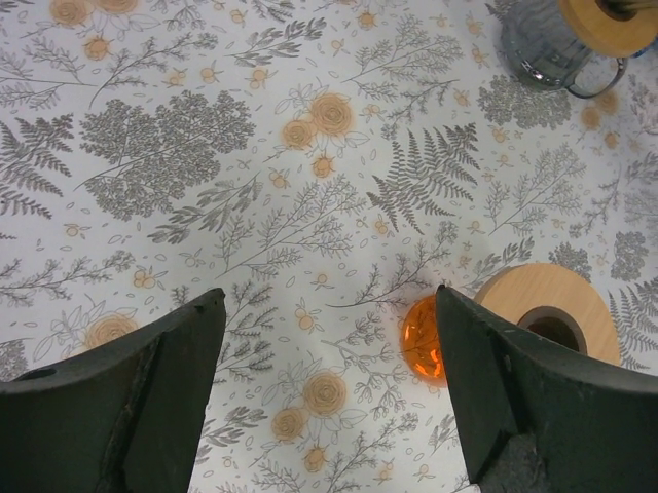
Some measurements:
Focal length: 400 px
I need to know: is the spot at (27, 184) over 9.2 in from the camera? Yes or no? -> Yes
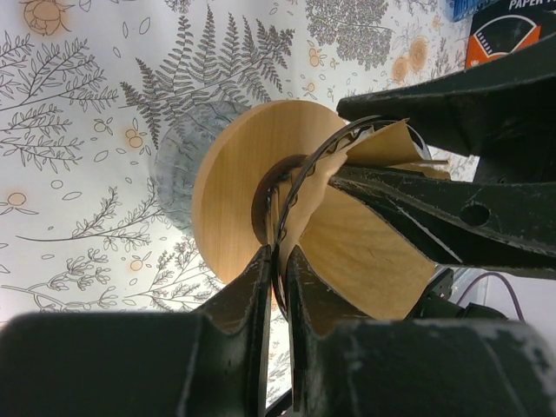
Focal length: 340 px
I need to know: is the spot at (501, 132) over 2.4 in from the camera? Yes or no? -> Yes
